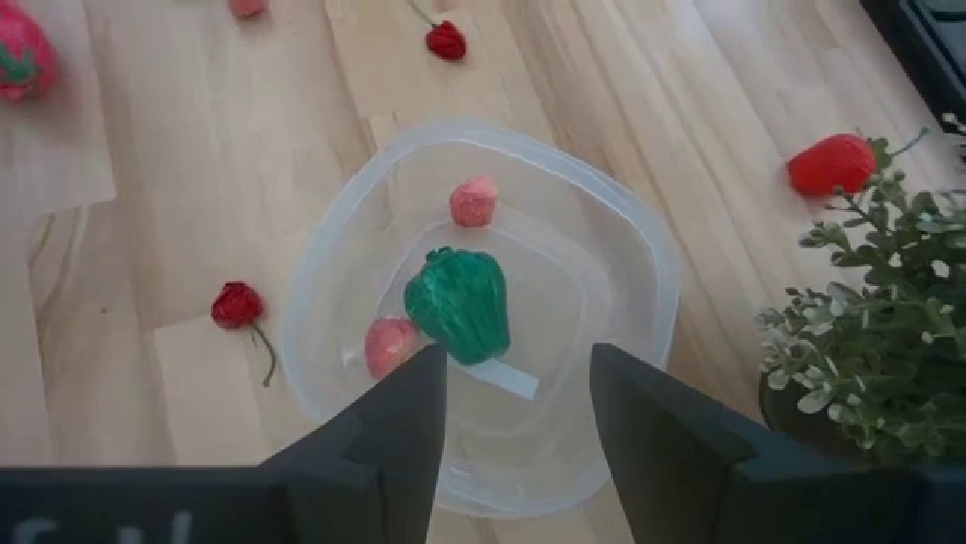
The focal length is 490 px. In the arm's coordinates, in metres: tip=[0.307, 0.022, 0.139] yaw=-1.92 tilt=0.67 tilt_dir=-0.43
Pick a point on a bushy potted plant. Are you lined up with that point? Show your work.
Bushy potted plant: at (883, 302)
Spot straight below the gripper: (481, 401)
Error right in the image ≈ 0.124 m
Error up in the image ≈ 0.025 m
Image right, in the arm's axes = (cos(yaw), sin(yaw)) = (cos(-1.92), sin(-1.92)) = (-0.342, -0.940)
Image up, in the arm's axes = (-sin(yaw), cos(yaw)) = (0.940, -0.342)
Move = error right × image right + error up × image up = 0.124 × (-0.342, -0.940) + 0.025 × (0.940, -0.342) = (-0.019, -0.125) m
Goal = tip + move = (0.307, 0.022) + (-0.019, -0.125) = (0.288, -0.103) m
Distance to move = √((-0.019)² + (-0.125)²) = 0.126 m
Lined up (within 0.02 m)? 0.126 ≥ 0.02, so no
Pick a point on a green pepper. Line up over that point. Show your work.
Green pepper: at (456, 306)
Spot straight below the gripper: (481, 401)
Error right in the image ≈ -0.014 m
Error up in the image ≈ 0.039 m
Image right, in the arm's axes = (cos(yaw), sin(yaw)) = (cos(-1.92), sin(-1.92)) = (-0.342, -0.940)
Image up, in the arm's axes = (-sin(yaw), cos(yaw)) = (0.940, -0.342)
Move = error right × image right + error up × image up = -0.014 × (-0.342, -0.940) + 0.039 × (0.940, -0.342) = (0.041, 0.000) m
Goal = tip + move = (0.307, 0.022) + (0.041, 0.000) = (0.348, 0.022) m
Distance to move = √(0.041² + 0.000²) = 0.041 m
Lined up to begin with (within 0.02 m)? 0.041 ≥ 0.02, so no
